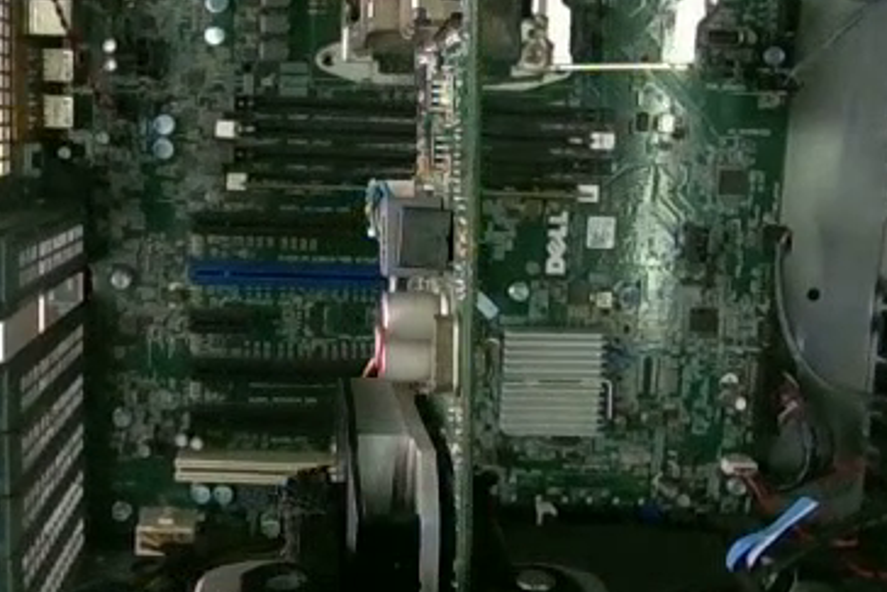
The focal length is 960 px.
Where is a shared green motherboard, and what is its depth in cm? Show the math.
Location: (620, 208)
Edges: (74, 156), (781, 162)
Size in pixels = √((781 − 74)² + (162 − 156)²) = 707 px
Real size ≈ 29.0 cm
Distance from the camera = focal length × real size ÷ size in pixels = 960 × 29.0 ÷ 707 = 39.4 cm
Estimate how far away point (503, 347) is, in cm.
40.0
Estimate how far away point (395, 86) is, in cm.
38.7
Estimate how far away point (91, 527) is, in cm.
40.9
